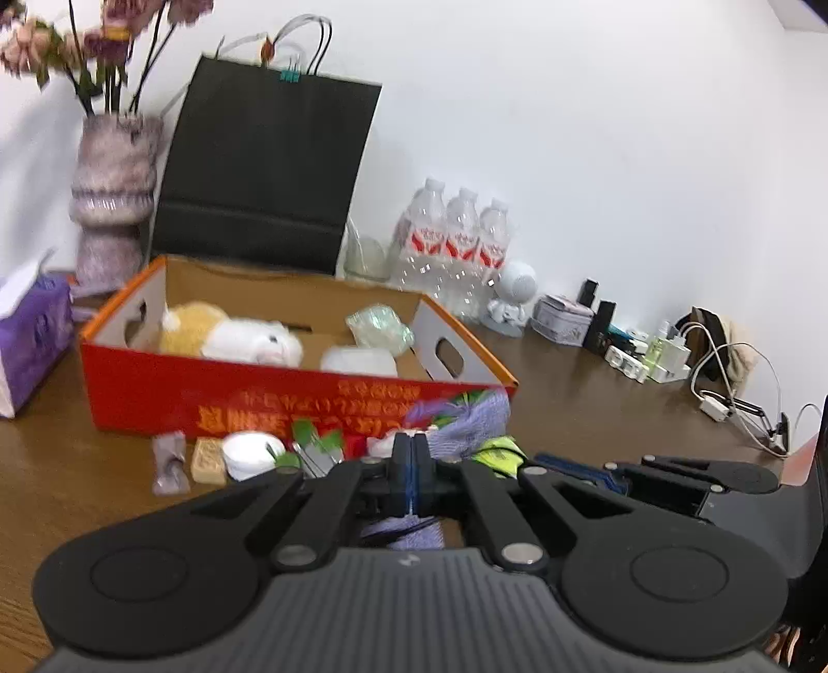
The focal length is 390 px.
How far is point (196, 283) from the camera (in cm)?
39.5
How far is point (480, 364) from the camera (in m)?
0.36
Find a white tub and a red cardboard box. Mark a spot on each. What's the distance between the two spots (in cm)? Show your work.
White tub: pixel (357, 360), depth ≈ 32.4 cm
Red cardboard box: pixel (290, 399), depth ≈ 24.4 cm
Offset in the image plane ≈ 4.1 cm
Depth offset = 32.4 − 24.4 = 8.0 cm
Total distance = √(offset in the image plane² + depth offset²) = √(4.1² + 8.0²) = 9.0 cm
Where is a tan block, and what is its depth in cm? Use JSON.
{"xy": [208, 461], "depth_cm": 21.4}
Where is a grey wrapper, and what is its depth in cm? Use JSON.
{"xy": [169, 464], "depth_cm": 20.4}
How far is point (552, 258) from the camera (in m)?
0.75
